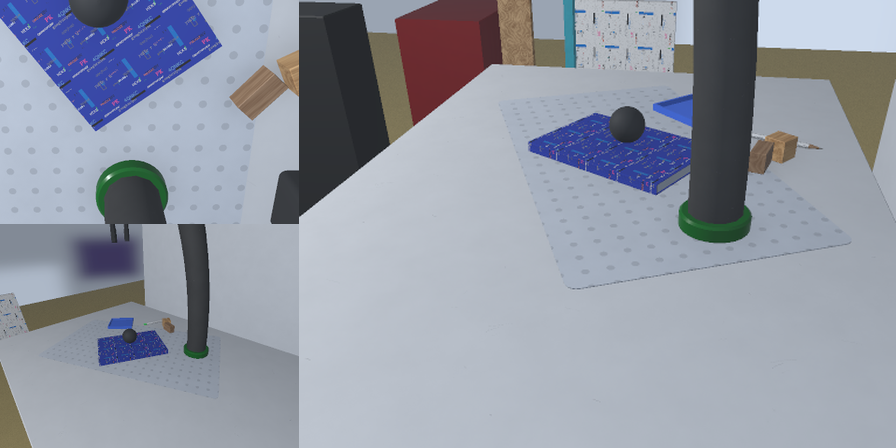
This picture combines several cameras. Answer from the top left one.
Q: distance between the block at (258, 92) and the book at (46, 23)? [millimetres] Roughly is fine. Approx. 236 millimeters
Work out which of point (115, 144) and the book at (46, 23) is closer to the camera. The book at (46, 23)
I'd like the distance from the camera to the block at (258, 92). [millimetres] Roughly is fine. Approx. 453 millimeters
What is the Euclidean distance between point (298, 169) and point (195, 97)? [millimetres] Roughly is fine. Approx. 170 millimeters
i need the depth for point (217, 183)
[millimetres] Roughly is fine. Approx. 534 millimeters
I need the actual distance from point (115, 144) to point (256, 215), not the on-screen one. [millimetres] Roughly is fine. Approx. 217 millimeters
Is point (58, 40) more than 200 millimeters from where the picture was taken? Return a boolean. True
